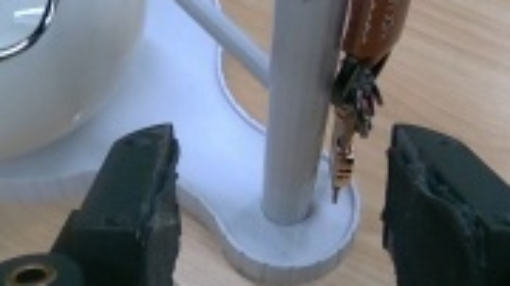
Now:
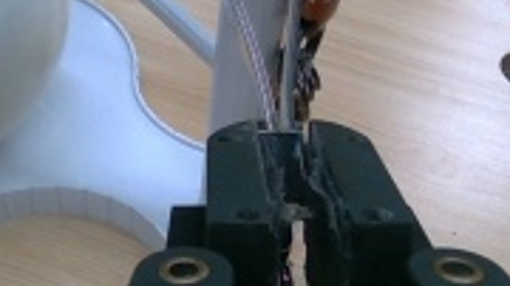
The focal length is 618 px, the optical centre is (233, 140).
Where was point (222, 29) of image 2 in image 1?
[272, 60]
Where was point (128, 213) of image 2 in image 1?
[194, 201]
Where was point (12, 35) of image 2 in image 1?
[81, 43]
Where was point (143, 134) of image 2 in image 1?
[218, 117]
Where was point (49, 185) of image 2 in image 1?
hidden
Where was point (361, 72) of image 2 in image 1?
[464, 49]
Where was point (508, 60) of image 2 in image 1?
out of view
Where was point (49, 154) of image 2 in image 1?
hidden
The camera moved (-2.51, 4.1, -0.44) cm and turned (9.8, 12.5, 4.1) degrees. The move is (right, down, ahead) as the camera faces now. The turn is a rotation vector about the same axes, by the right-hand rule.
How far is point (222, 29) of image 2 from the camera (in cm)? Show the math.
In image 1: (272, 60)
Lens distortion: small
Corrected for the turn = (272, 60) rotated by (-9.8, -12.5, -4.1) degrees = (134, 168)
Parallax in y = 168 - 29 = 139 px
Pixels from centre = 168 - 140 = 28 px
Depth = (focal length × move down - pixels from centre × move ahead) / parallax = (618 × 4.1 - 28 × (-0.44)) / 139 = (2533.8 - (-12.32)) / 139 = 2546.12 / 139 = 18.3 cm
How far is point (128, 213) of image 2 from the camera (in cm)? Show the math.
In image 1: (194, 201)
Lens distortion: small
Corrected for the turn = (194, 201) rotated by (-9.8, -12.5, -4.1) degrees = (59, 324)
Parallax in y = 324 - 213 = 111 px
Pixels from centre = 324 - 140 = 184 px
Depth = (focal length × move down - pixels from centre × move ahead) / parallax = (618 × 4.1 - 184 × (-0.44)) / 111 = (2533.8 - (-80.96)) / 111 = 2614.76 / 111 = 23.6 cm
